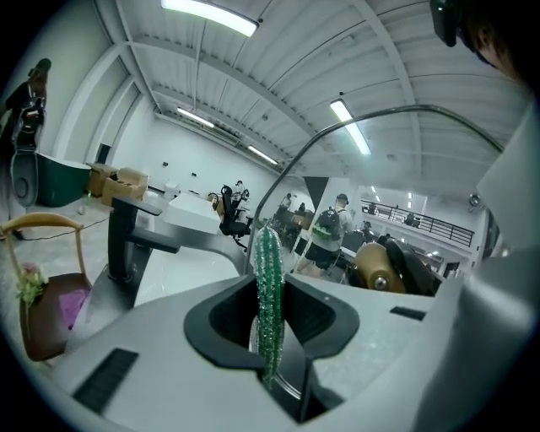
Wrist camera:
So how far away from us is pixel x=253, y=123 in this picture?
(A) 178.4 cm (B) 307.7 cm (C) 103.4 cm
B
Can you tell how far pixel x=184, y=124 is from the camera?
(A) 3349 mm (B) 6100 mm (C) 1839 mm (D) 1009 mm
A
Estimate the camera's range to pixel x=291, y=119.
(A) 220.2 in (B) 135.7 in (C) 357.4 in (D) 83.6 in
D
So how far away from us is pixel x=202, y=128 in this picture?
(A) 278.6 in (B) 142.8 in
B
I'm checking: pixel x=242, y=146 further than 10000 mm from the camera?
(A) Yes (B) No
B
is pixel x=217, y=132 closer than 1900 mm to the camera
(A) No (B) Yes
A
